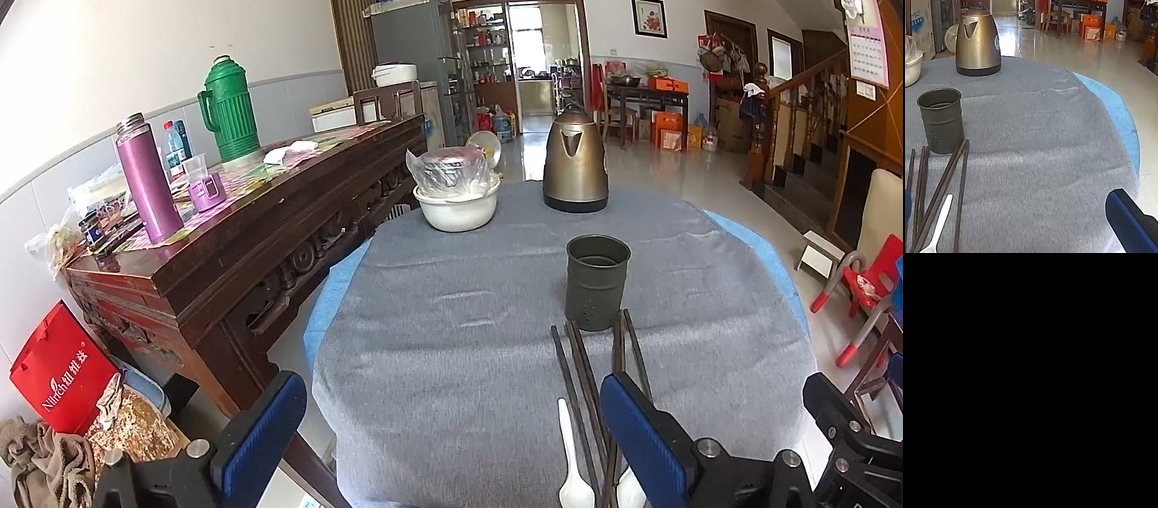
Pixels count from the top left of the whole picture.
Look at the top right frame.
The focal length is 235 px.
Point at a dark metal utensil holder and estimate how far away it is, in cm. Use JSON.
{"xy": [941, 119], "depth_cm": 38.8}
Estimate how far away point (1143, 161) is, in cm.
123.6
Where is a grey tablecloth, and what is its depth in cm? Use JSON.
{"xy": [1040, 137], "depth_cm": 47.4}
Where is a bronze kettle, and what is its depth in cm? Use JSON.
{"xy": [976, 42], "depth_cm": 69.7}
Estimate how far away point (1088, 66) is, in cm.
263.6
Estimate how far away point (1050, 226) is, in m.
0.30
